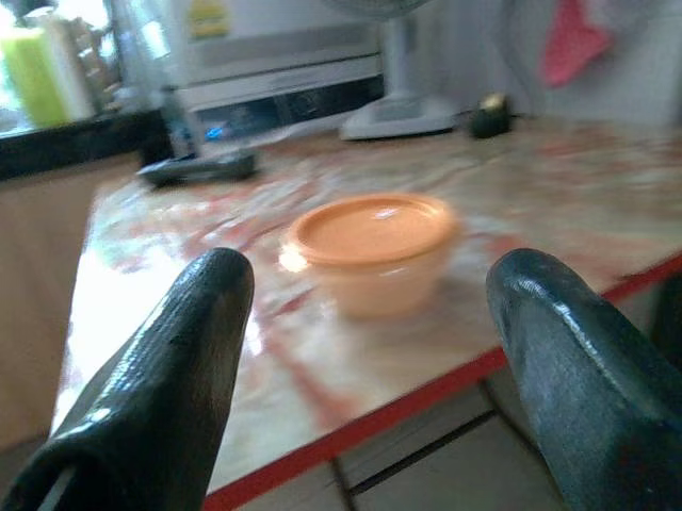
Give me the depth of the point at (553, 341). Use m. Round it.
Roughly 0.07 m.
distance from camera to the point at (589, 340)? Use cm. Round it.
7 cm from the camera.
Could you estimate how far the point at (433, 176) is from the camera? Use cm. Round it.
The point at (433, 176) sits about 60 cm away.
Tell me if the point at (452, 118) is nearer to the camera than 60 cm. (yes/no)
no
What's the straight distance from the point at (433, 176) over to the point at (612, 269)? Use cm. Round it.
Around 31 cm, point to point.
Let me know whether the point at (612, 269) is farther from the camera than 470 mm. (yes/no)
no
